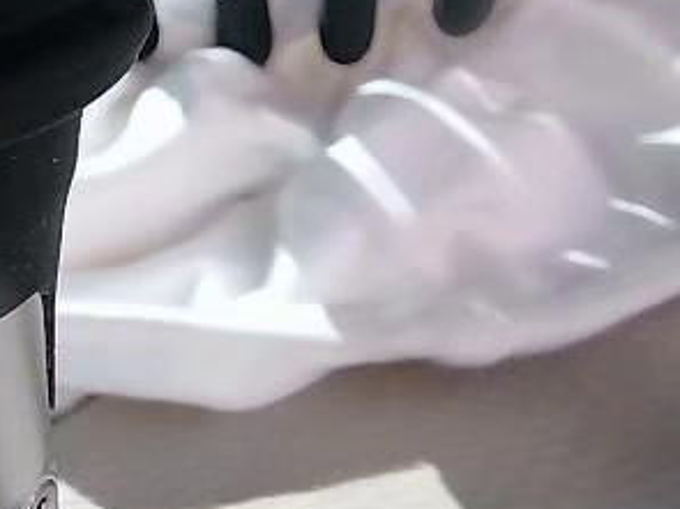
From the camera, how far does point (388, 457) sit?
5.06 inches

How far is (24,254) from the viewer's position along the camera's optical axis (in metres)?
0.063

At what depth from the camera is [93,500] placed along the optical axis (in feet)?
0.441

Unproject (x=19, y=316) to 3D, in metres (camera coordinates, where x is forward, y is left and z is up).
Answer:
(0.067, 0.030, -0.006)

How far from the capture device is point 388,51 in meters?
0.172

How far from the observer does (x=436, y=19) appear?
169mm

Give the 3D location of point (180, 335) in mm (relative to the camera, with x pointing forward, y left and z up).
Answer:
(133, 29, -15)

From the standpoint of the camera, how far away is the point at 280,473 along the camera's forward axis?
130 millimetres

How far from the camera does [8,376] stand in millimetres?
69

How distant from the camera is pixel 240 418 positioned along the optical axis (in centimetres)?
14.2

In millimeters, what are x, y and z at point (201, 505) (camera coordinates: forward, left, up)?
(129, 24, -44)

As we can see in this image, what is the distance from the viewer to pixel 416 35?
0.171 metres
